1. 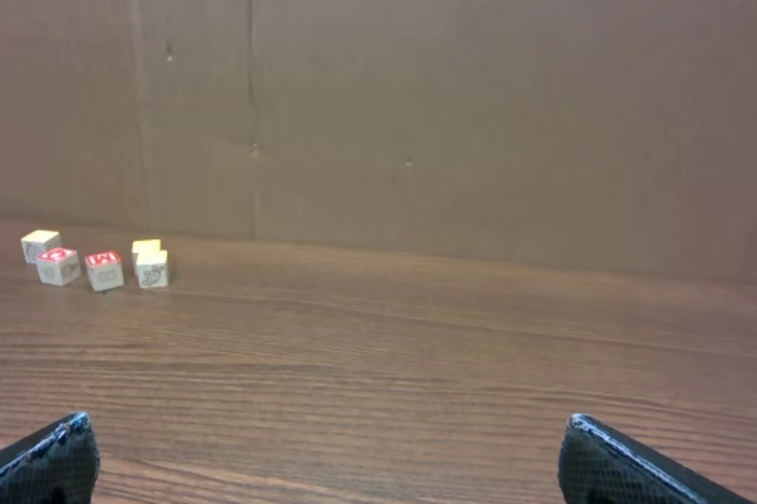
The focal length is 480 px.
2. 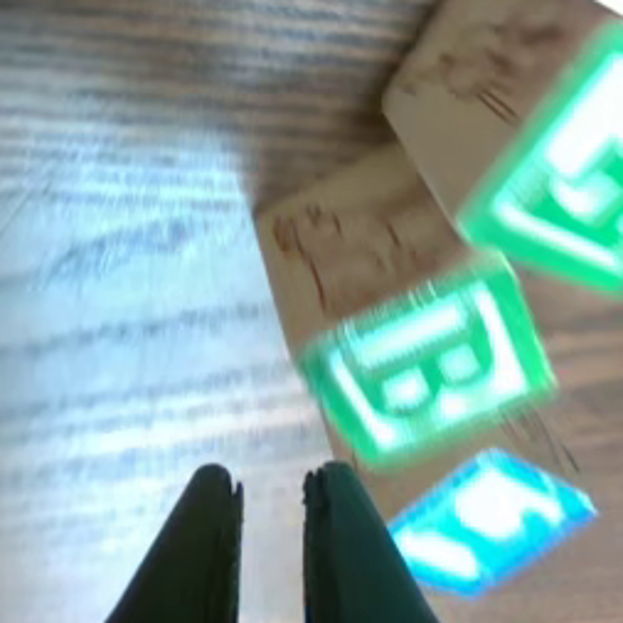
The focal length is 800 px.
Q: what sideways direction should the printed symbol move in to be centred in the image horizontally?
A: left
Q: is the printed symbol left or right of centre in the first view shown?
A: left
